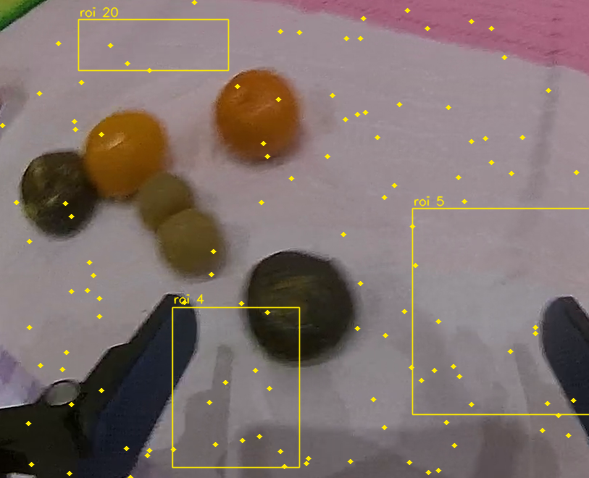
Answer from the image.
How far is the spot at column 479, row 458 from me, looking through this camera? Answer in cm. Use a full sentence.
The camera depth at the spot at column 479, row 458 is 12.4 cm.
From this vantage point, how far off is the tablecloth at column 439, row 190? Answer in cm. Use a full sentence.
Seen from the camera, the tablecloth at column 439, row 190 lies at a depth of 17.5 cm.
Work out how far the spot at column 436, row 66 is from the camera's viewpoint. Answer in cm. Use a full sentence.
Seen from the camera, the spot at column 436, row 66 lies at a depth of 21.2 cm.
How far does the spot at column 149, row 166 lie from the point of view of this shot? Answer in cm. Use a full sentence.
The distance from the camera to the spot at column 149, row 166 comes out to 18.3 cm.
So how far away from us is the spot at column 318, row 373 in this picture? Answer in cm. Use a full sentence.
Judging by eye, the spot at column 318, row 373 is 14.8 cm from the camera.
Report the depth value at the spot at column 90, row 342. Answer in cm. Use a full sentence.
The z-distance from the camera to the spot at column 90, row 342 is 16.3 cm.
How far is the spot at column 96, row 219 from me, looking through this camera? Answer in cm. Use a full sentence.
In camera coordinates, the spot at column 96, row 219 has a depth of 19.1 cm.
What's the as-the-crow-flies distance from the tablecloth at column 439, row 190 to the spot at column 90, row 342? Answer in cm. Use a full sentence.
Between the tablecloth at column 439, row 190 and the spot at column 90, row 342, the distance is 15.5 cm.
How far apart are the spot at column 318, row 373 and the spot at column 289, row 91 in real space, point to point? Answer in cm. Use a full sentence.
Measured point to point, the spot at column 318, row 373 and the spot at column 289, row 91 are 11.2 cm apart.
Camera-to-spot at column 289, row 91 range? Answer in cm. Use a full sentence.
The distance from the camera to the spot at column 289, row 91 is 18.0 cm.
